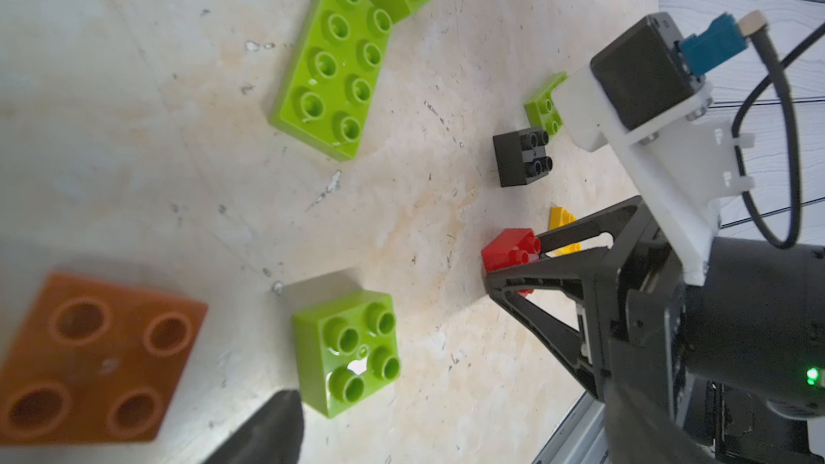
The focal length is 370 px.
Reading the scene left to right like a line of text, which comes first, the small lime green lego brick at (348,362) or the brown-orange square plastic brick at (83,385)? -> the brown-orange square plastic brick
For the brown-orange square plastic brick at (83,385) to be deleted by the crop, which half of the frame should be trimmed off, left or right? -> left
